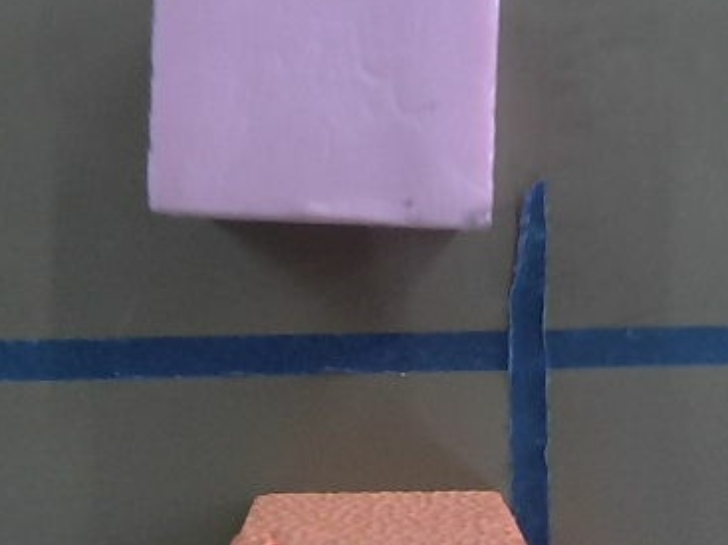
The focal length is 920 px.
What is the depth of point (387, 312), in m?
0.225
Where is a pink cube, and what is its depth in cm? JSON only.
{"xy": [326, 46], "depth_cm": 16.7}
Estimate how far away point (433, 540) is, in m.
0.190
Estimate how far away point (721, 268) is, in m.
0.232
